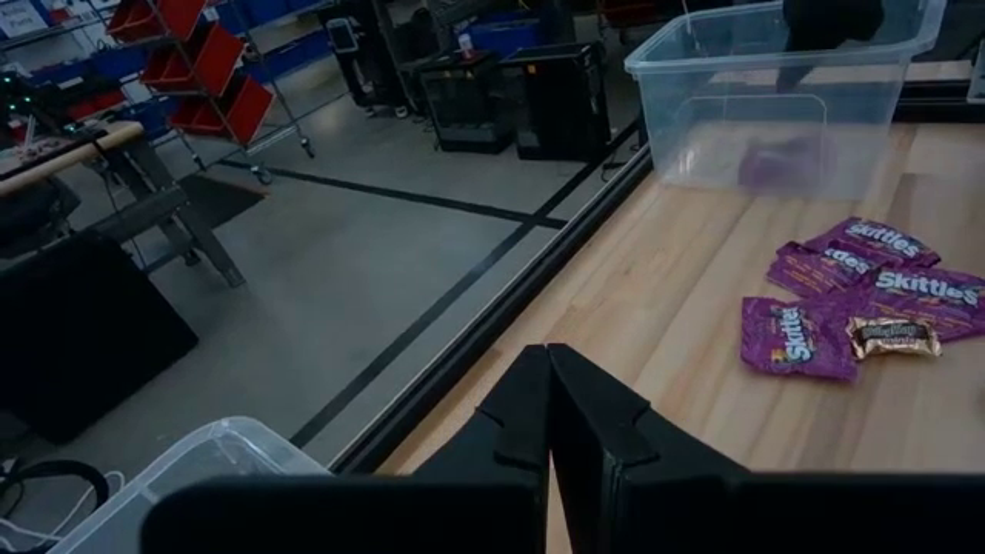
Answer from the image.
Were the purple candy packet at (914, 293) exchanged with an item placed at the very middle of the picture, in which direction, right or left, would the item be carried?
right
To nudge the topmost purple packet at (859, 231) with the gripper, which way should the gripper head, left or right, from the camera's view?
right
